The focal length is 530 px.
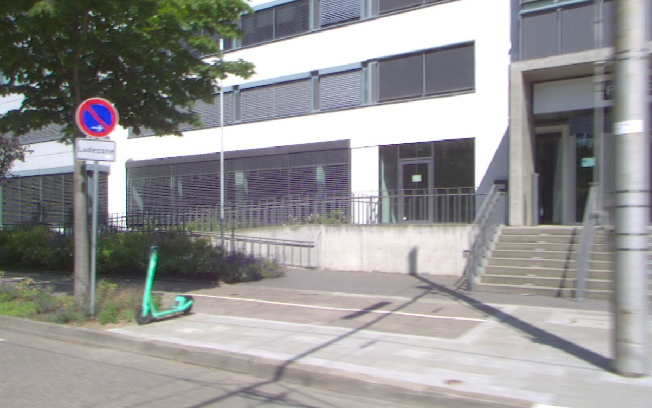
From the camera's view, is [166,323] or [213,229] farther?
[213,229]

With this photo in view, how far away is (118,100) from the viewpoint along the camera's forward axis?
10341 millimetres

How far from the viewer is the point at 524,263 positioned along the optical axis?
445 inches

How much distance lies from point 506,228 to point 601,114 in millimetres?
5261

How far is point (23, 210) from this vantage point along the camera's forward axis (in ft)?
95.2

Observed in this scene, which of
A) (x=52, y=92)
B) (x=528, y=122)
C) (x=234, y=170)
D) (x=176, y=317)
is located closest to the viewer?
(x=176, y=317)

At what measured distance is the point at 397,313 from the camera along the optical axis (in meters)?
8.70

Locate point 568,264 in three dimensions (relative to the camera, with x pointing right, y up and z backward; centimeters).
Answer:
(245, -59, -540)

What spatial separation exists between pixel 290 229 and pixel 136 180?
14.9 metres

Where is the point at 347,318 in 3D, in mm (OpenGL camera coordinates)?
(335, -1725, -8288)

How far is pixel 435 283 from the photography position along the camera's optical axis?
12252mm

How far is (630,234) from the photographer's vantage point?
11.4 metres

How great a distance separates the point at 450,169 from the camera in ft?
77.8

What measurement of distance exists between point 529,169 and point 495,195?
538 cm

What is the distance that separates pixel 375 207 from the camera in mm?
20759

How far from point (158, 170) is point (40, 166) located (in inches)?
292

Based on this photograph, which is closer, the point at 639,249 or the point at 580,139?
the point at 580,139

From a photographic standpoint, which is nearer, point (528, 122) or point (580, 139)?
point (580, 139)

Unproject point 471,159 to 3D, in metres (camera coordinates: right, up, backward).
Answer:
(4.79, 1.40, -17.76)

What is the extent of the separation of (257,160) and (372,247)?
9.05 metres

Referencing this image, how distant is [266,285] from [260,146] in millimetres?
11266

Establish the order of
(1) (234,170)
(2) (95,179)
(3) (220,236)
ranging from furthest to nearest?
1. (2) (95,179)
2. (1) (234,170)
3. (3) (220,236)

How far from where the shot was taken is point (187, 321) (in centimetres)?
811
